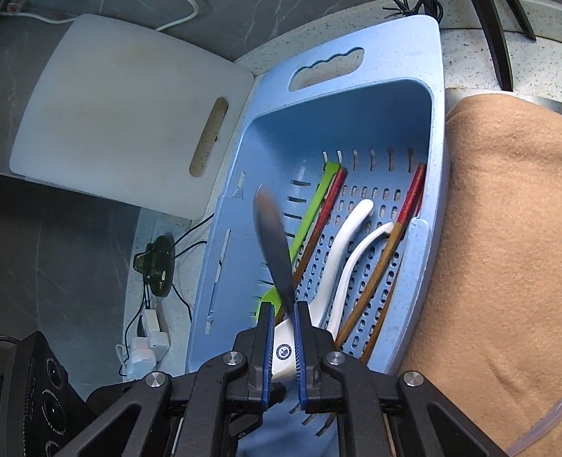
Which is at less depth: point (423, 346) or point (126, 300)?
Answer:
point (423, 346)
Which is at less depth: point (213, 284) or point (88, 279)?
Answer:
point (213, 284)
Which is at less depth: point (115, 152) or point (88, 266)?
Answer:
point (115, 152)
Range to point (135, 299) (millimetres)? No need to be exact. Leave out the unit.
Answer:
539
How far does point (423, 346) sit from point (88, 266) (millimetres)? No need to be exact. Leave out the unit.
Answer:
697
